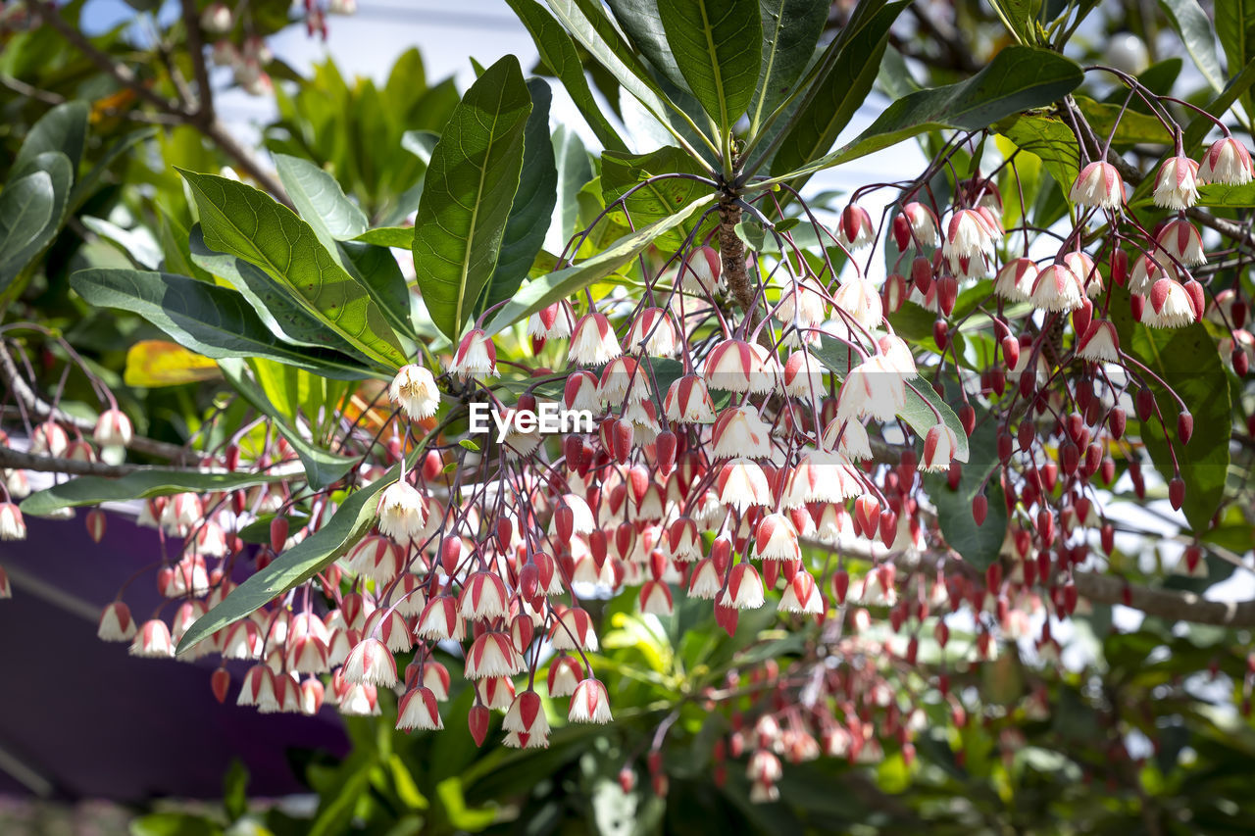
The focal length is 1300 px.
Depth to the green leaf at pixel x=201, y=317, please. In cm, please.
Approximately 59.7 centimeters.
